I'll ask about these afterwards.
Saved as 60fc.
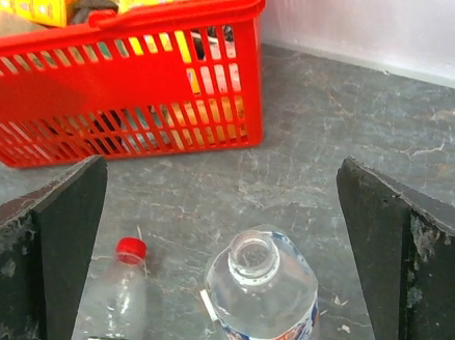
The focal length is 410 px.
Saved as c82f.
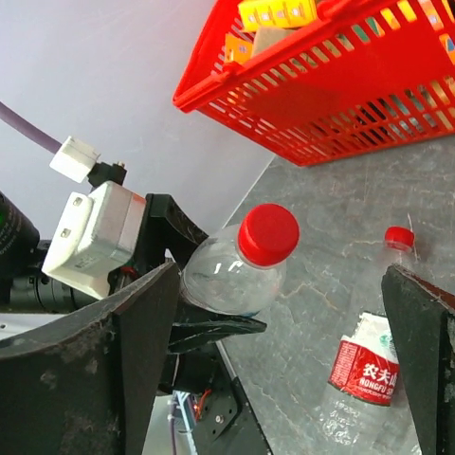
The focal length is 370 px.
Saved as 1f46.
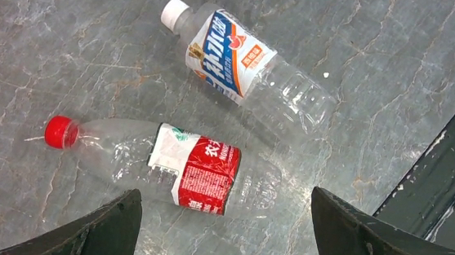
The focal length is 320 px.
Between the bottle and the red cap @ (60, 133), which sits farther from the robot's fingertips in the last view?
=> red cap
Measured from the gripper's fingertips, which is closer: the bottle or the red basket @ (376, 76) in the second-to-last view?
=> bottle
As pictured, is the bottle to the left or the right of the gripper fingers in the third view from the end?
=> right
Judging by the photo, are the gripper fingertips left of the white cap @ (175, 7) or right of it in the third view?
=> right
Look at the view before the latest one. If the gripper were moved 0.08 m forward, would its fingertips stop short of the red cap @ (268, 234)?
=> no
